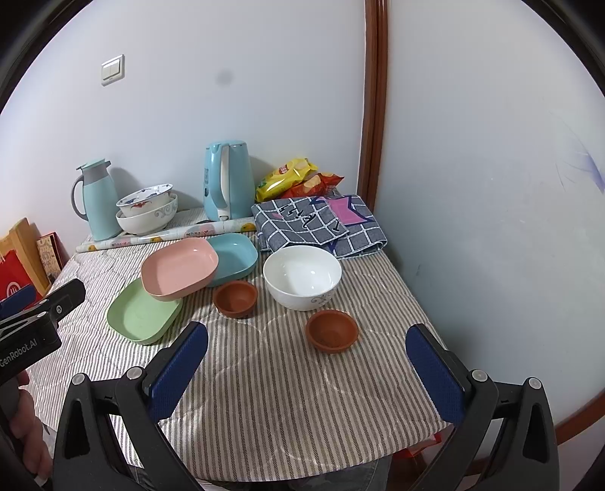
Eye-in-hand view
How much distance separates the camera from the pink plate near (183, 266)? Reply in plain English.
The camera is 15.2 inches from the pink plate near (183, 266).
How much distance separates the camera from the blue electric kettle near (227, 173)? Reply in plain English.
The camera is 19.9 inches from the blue electric kettle near (227, 173).
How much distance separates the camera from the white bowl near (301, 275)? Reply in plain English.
The camera is 15.9 inches from the white bowl near (301, 275).
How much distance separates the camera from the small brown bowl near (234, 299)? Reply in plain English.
The camera is 14.5 inches from the small brown bowl near (234, 299).
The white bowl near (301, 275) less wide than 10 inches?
yes
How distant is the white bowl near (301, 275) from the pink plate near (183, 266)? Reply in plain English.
Around 8.6 inches.
